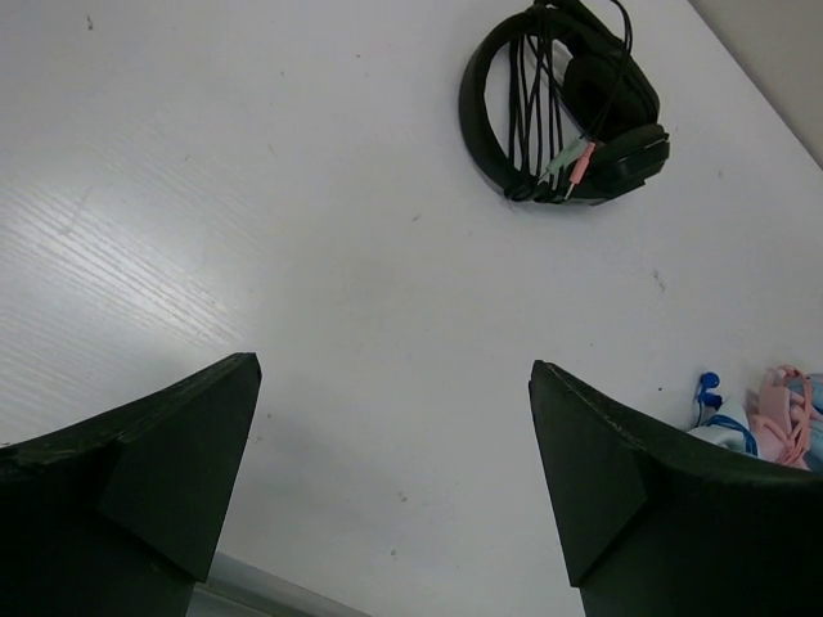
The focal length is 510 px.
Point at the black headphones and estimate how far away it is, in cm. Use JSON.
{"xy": [607, 95], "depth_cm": 42.0}
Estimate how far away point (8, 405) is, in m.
0.278
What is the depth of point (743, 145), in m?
0.590
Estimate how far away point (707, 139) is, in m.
0.561
